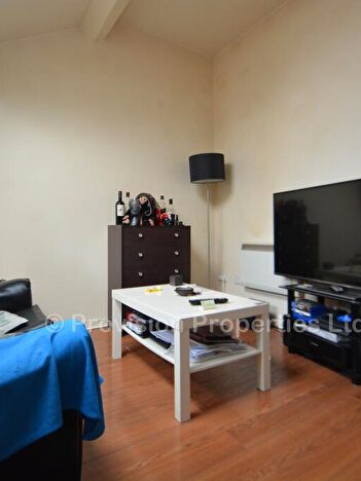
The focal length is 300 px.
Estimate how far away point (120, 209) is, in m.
2.615
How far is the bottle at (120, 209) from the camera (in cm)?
265.3
